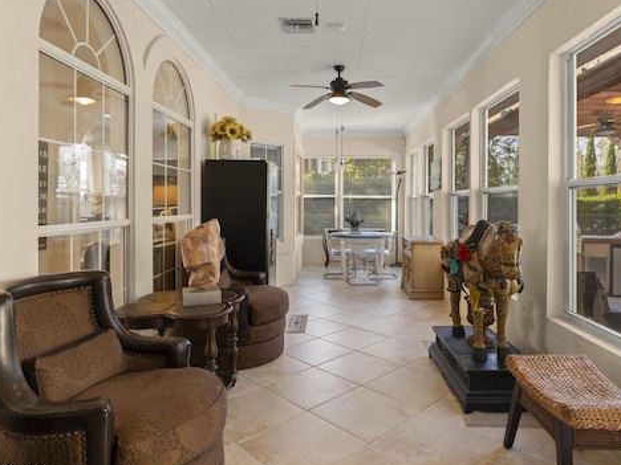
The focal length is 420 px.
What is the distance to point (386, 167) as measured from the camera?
8568mm

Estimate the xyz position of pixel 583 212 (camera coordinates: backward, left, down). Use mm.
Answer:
(-2565, -1705, -126)

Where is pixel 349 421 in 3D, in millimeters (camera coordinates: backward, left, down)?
(-2505, -233, 1113)

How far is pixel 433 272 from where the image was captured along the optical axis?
563 cm

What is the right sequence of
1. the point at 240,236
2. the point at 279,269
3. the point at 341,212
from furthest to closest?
1. the point at 341,212
2. the point at 279,269
3. the point at 240,236

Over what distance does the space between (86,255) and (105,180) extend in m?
0.50

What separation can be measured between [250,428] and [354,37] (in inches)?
128

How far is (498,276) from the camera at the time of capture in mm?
2578

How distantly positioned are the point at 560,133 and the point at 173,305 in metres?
2.79

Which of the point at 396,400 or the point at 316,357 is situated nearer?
the point at 396,400

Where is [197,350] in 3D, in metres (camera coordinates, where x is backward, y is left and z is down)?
(-3.11, 0.82, 0.86)

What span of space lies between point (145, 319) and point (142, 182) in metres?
1.11

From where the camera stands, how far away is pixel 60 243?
2.39 metres

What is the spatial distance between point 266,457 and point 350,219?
5333mm

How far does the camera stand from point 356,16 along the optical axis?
330cm

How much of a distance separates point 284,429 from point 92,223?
1701 millimetres

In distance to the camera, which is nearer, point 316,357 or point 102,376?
point 102,376

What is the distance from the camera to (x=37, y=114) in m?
2.07

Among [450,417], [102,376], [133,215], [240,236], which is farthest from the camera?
[240,236]

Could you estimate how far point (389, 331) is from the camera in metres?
4.23

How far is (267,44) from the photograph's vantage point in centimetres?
393

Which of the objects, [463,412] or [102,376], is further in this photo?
[463,412]

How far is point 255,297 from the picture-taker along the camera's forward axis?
3.44 m
